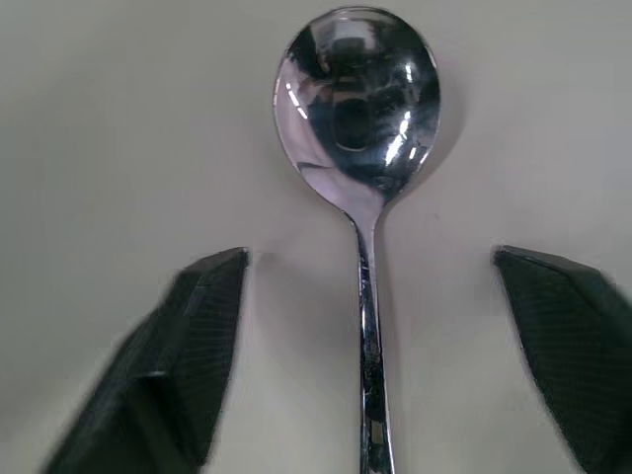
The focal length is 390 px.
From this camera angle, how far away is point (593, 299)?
0.217ft

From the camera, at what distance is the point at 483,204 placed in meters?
0.099

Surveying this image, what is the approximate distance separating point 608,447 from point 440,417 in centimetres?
3.2

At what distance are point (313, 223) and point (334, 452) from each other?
5.5 cm

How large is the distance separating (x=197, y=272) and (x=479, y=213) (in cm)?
7.0

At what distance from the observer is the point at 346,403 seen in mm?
91

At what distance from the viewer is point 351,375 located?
0.093 meters

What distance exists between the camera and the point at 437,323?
9.4 cm

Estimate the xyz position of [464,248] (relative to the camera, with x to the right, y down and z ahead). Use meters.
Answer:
(0.038, 0.003, 0.098)

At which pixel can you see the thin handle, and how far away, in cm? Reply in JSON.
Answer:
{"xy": [367, 325], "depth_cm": 9.5}

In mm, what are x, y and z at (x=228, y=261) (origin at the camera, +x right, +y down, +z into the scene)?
(-18, 5, 83)

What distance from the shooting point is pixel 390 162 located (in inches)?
3.93

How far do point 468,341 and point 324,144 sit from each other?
0.193 feet

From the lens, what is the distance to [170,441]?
62mm

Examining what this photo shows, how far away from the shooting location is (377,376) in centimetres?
9.2
